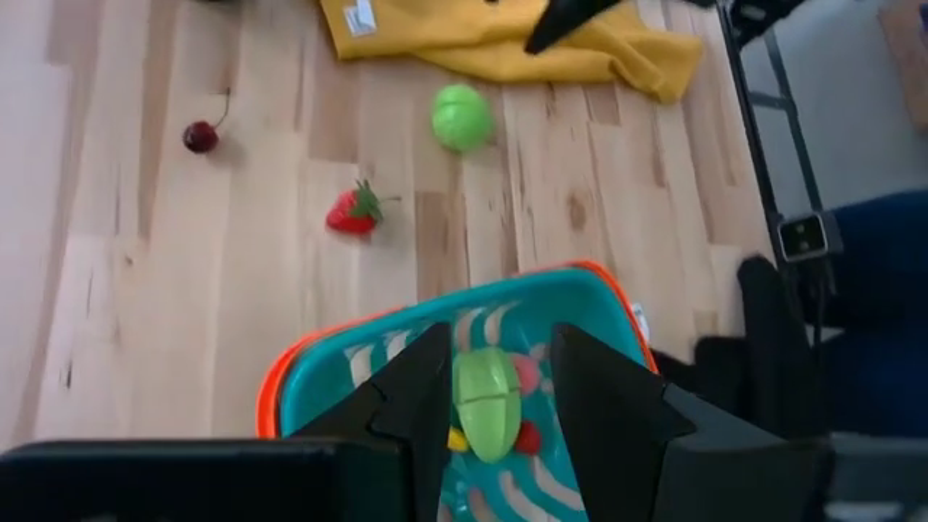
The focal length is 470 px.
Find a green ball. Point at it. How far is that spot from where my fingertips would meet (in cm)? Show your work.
Where the fingertips would meet: pixel (510, 347), depth ~ 11.0 cm
Green ball: pixel (461, 115), depth ~ 37.1 cm
Forward = object depth - fingertip depth = 37.1 - 11.0 = 26.1 cm
Right of the fingertips ~ -1.4 cm
Down from the fingertips ~ -13.7 cm
Straight-line distance = sqrt(forward**2 + right**2 + down**2) = sqrt(26.1**2 + (-1.4)**2 + (-13.7)**2) = 29.5 cm
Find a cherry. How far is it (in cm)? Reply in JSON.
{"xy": [200, 137], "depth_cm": 31.6}
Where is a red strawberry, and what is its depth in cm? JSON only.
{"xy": [527, 447], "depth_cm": 33.9}
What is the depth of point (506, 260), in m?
0.392
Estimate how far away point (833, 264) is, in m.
0.500
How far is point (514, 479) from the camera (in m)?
0.339
